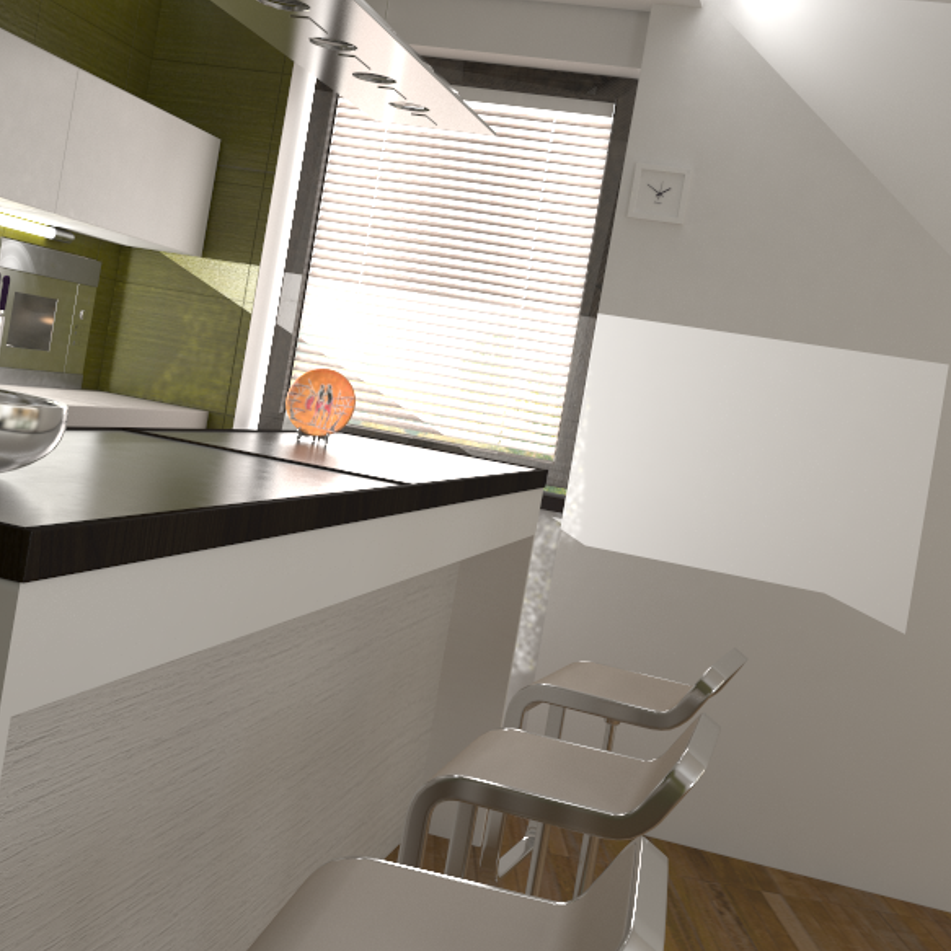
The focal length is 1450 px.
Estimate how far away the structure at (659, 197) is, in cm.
469.2
